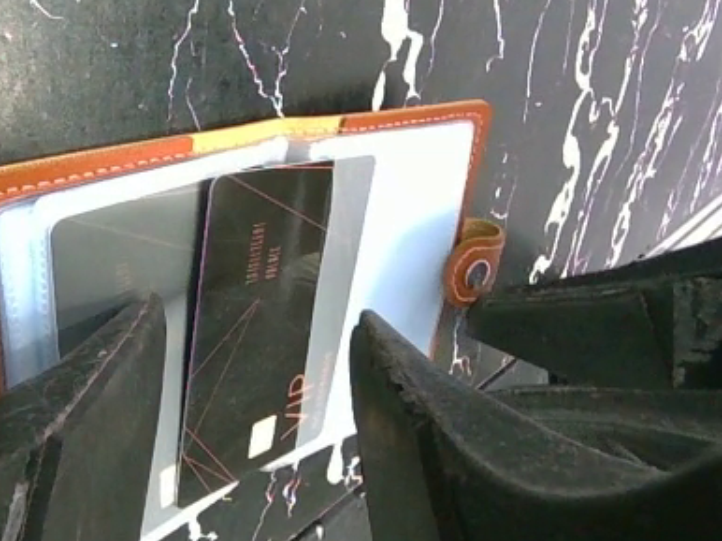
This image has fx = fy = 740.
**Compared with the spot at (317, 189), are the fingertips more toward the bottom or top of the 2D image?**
bottom

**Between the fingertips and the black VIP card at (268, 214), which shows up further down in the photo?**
the fingertips

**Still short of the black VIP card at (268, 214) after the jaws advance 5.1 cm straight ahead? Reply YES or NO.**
NO

